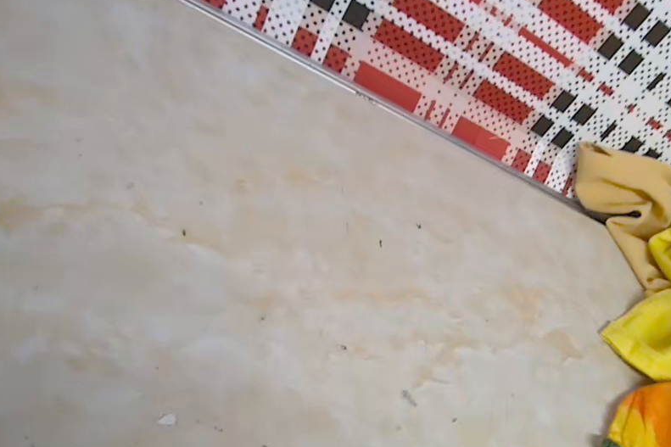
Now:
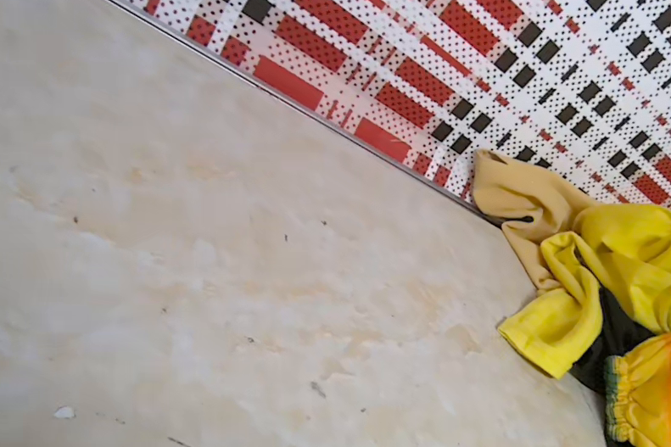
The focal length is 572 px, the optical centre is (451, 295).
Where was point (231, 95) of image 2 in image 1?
[331, 103]
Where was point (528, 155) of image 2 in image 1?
[635, 146]
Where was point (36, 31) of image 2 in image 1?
[154, 55]
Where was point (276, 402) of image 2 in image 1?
[367, 411]
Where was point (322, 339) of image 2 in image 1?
[414, 346]
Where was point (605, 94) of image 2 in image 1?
out of view
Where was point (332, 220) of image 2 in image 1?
[426, 224]
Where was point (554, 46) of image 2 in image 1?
[664, 27]
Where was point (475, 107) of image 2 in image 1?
[577, 98]
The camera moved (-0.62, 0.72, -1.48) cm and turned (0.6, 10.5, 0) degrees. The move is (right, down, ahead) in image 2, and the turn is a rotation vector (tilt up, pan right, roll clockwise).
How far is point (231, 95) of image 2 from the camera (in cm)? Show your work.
Match in image 1: (331, 103)
Lens distortion: small, but non-square pixels can throw off triangulation
Depth ≈ 45.0 cm
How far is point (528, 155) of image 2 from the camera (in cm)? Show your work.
Match in image 1: (635, 146)
Lens distortion: small, but non-square pixels can throw off triangulation
Depth ≈ 70.2 cm
